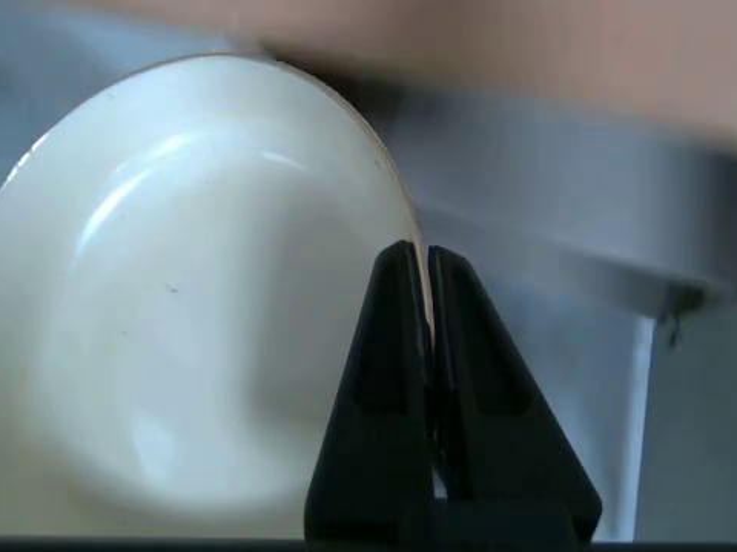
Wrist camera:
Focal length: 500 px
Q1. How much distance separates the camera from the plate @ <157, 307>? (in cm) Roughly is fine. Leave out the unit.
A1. 17

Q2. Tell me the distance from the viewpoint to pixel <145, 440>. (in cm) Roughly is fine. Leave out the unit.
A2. 16

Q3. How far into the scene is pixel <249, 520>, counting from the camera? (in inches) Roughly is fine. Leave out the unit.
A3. 6

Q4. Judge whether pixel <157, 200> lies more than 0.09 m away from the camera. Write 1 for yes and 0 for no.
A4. 1

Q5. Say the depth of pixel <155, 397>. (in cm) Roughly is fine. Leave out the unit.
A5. 16

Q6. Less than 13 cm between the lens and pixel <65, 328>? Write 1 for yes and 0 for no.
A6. 0

